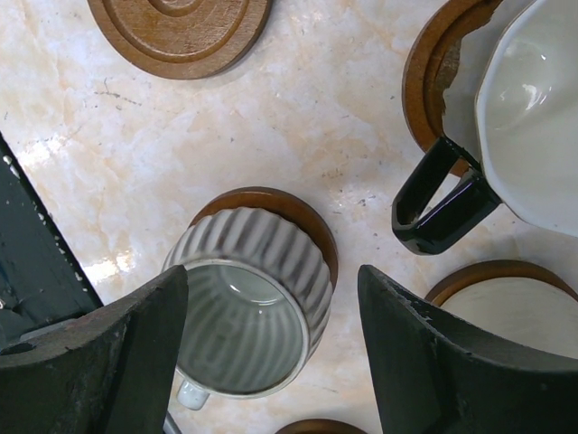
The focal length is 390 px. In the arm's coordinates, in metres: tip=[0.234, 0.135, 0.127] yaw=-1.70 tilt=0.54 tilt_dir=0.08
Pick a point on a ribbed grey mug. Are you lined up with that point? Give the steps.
Ribbed grey mug: at (252, 259)
Where the gripper would land: (296, 192)
Error right in the picture ≈ -0.015 m
Error up in the picture ≈ -0.012 m
Picture right, in the arm's axes = (cos(yaw), sin(yaw)) = (cos(-1.70), sin(-1.70)) = (-0.129, -0.992)
Picture up, in the arm's axes = (-sin(yaw), cos(yaw)) = (0.992, -0.129)
Move = error right × picture right + error up × picture up = -0.015 × (-0.129, -0.992) + (-0.012) × (0.992, -0.129) = (-0.010, 0.016) m
Goal = tip + move = (0.234, 0.135) + (-0.010, 0.016) = (0.224, 0.151) m
Length of the move = √((-0.010)² + 0.016²) = 0.019 m
Lined up (within 0.02 m)? 0.019 < 0.02, so yes
